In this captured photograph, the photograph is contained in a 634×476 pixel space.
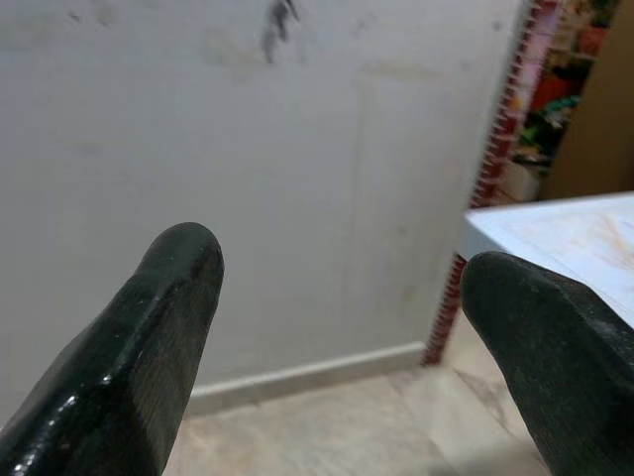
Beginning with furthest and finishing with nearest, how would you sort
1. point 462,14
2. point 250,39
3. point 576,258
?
point 462,14, point 250,39, point 576,258

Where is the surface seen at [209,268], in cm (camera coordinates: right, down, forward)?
(-2.4, 0.7, 9.0)

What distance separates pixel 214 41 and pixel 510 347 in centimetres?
64.4

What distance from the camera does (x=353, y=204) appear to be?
2.758ft

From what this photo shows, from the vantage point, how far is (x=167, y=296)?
0.069 m

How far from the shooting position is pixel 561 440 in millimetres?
70

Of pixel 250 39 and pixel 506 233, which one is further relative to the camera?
pixel 250 39

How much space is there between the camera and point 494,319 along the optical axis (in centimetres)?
9.1

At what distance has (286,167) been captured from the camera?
2.535 feet

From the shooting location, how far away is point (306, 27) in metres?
0.651

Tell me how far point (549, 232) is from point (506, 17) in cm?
56.8

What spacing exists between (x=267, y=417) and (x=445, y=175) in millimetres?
707

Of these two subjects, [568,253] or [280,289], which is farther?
[280,289]

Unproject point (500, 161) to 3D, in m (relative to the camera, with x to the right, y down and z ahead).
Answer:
(0.400, -0.161, 0.874)

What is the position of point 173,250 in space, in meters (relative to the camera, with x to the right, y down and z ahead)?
(-0.030, 0.003, 0.084)

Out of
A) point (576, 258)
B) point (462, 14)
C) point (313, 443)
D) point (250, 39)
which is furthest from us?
point (313, 443)

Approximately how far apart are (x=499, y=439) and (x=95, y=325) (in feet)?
3.712

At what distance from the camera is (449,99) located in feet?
2.660

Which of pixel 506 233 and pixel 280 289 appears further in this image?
pixel 280 289

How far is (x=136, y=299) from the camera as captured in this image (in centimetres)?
6.7

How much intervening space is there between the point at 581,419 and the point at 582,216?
476 millimetres

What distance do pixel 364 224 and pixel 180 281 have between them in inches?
31.68

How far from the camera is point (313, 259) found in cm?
86.8
